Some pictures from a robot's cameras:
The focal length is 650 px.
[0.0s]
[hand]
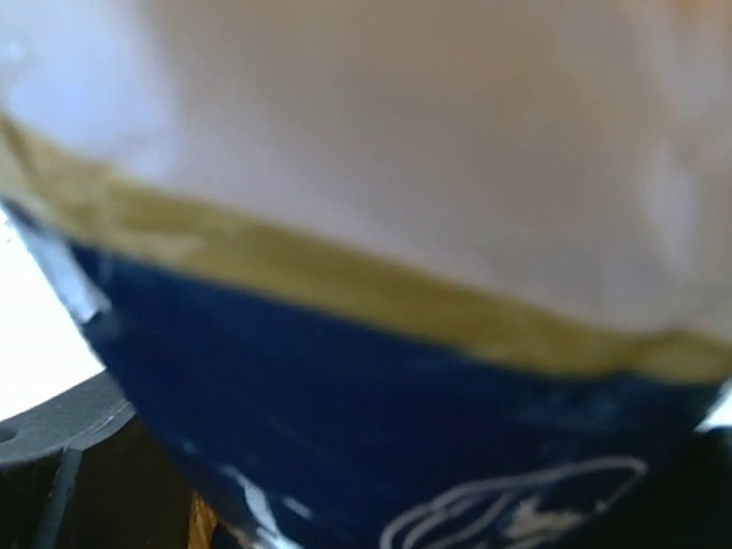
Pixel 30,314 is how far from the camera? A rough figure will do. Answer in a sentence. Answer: Measured from the camera, pixel 30,314 is 22 centimetres away.
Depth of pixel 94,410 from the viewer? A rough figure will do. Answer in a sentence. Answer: Looking through the camera, pixel 94,410 is about 8 centimetres away.
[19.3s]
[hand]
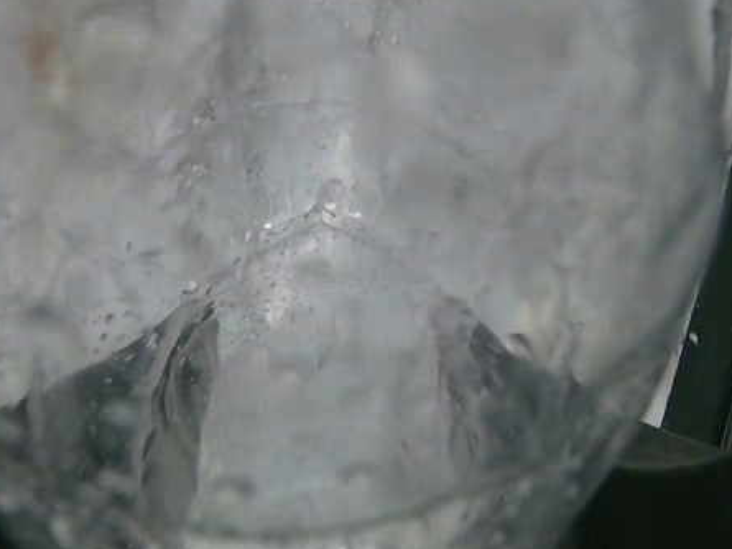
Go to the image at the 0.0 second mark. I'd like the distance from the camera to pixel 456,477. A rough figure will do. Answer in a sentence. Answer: The z-distance from the camera to pixel 456,477 is 6 centimetres.
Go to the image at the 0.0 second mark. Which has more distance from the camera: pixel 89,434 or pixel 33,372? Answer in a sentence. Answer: Given pixel 33,372 and pixel 89,434, the farther one from the lens is pixel 33,372.
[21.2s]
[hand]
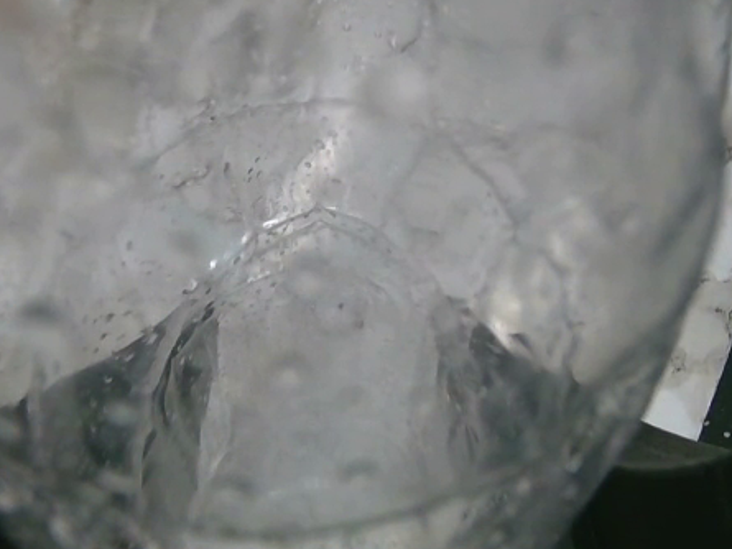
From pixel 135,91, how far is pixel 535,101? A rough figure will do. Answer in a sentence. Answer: Between pixel 135,91 and pixel 535,101, the distance is 18 centimetres.
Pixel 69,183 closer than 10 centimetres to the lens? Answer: no
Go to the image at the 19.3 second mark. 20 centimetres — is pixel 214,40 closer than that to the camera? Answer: no
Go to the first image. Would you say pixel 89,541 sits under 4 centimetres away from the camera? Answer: no
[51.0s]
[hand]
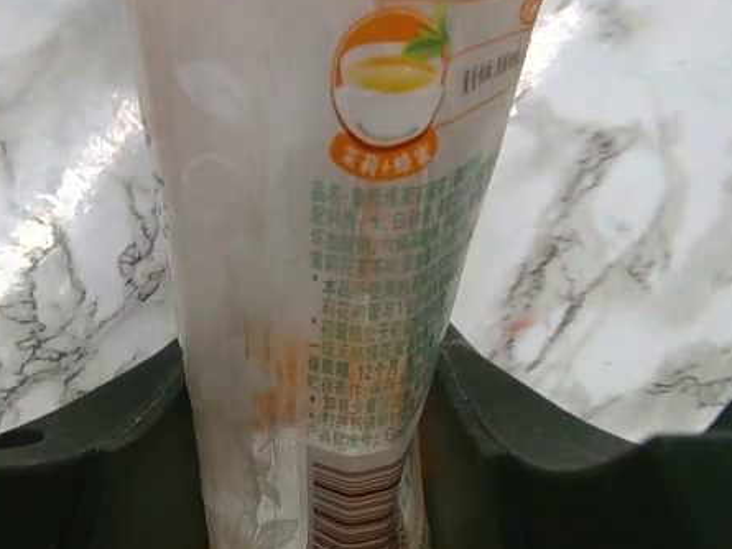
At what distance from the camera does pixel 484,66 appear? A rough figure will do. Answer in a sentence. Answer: Pixel 484,66 lies at roughly 7 centimetres from the camera.
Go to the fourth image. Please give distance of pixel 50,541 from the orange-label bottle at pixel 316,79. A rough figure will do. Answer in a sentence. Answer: The straight-line distance between pixel 50,541 and the orange-label bottle at pixel 316,79 is 5 centimetres.
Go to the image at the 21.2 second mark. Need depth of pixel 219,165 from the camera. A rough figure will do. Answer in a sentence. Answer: Pixel 219,165 sits 28 centimetres from the camera.
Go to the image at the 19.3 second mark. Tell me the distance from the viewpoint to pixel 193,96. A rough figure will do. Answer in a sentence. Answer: Along the camera's viewing axis, pixel 193,96 is 33 centimetres out.
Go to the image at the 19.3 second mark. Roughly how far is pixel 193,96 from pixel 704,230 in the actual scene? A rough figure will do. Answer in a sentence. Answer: A string stretched from pixel 193,96 to pixel 704,230 would measure 27 centimetres.
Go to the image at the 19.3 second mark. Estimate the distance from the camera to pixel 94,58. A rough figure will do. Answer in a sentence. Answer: Judging by eye, pixel 94,58 is 33 centimetres from the camera.
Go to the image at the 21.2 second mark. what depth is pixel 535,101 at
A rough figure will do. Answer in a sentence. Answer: The depth of pixel 535,101 is 29 centimetres.
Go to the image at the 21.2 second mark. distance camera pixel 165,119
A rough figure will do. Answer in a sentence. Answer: The depth of pixel 165,119 is 28 centimetres.
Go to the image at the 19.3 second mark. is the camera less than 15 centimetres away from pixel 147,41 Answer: no
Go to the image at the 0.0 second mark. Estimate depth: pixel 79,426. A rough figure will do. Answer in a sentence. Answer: Seen from the camera, pixel 79,426 lies at a depth of 8 centimetres.
